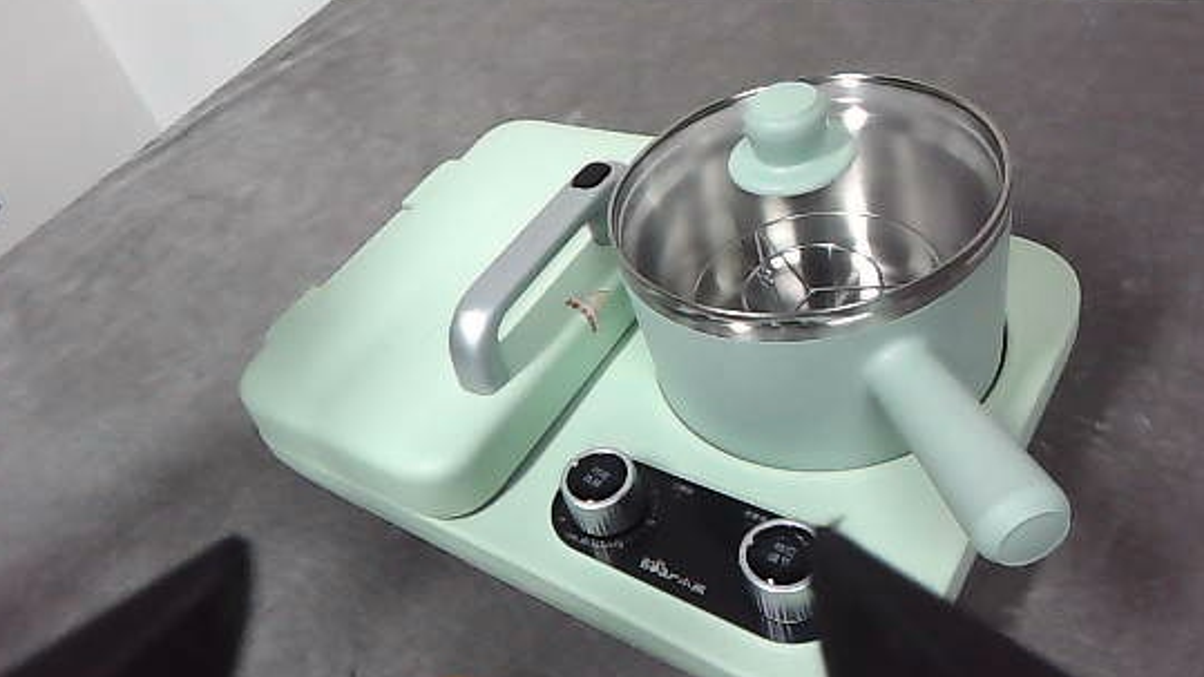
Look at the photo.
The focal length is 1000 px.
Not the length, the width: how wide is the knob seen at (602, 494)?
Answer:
1.2 in
